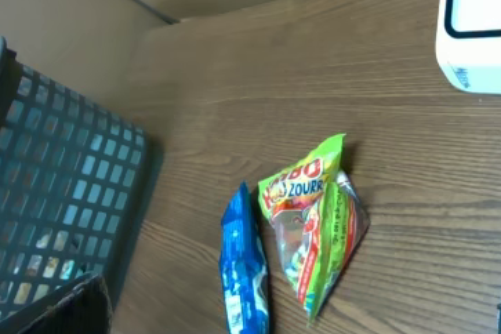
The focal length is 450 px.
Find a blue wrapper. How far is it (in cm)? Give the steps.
Pixel: (243, 260)
Edges: (222, 278), (267, 271)
Apparent span = sqrt((267 - 222)**2 + (278 - 271)**2) = 46 px
Actual span ~ 4.9 cm
Distance from the camera = focal length * actual span / apparent span = 450 * 4.9 / 46 = 47.9 cm
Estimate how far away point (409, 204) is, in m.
0.418
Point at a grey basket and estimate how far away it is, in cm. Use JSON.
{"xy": [17, 217], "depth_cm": 56.6}
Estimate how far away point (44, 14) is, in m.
0.914
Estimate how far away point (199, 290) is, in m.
0.568
